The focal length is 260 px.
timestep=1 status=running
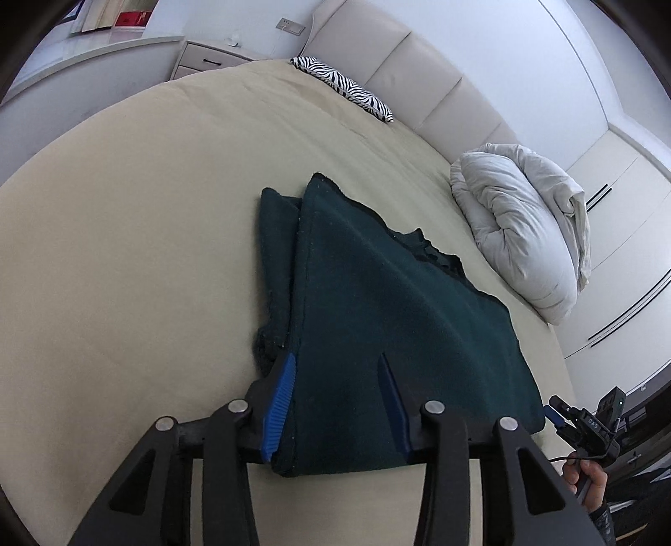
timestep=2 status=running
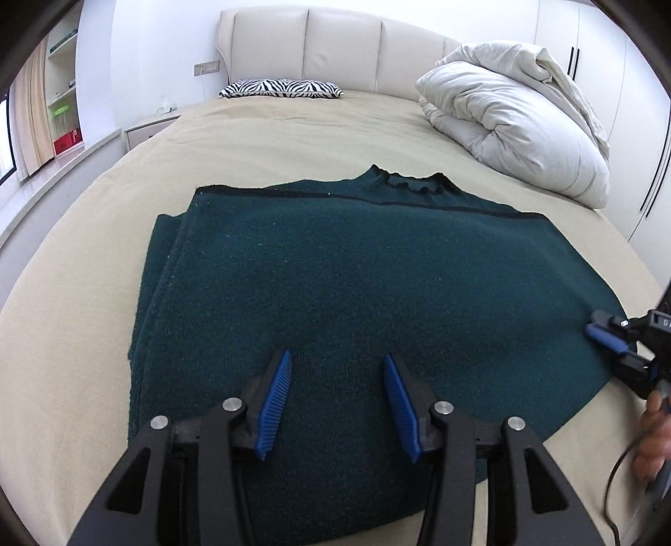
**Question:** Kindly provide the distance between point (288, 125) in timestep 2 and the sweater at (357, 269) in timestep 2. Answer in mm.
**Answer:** That's roughly 445 mm.

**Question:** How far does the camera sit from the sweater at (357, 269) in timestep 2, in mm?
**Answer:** Roughly 145 mm from the viewpoint.

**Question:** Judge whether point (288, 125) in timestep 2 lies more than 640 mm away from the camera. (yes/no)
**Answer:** No

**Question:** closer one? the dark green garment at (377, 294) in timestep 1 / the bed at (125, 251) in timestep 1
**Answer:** That would be the bed.

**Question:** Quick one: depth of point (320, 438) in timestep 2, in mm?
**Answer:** Depth: 91 mm.

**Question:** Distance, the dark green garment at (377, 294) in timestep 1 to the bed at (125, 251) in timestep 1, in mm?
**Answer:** Around 180 mm, point to point.

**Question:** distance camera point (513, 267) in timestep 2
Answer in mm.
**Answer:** Looks like 172 mm.

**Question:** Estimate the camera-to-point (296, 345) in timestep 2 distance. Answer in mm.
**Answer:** Approximately 115 mm.

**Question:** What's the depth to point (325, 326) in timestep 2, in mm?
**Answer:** It's roughly 122 mm from the lens.

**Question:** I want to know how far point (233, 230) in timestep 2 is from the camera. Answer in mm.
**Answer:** It's roughly 159 mm from the lens.

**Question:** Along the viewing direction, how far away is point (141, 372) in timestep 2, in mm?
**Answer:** The depth is 89 mm.

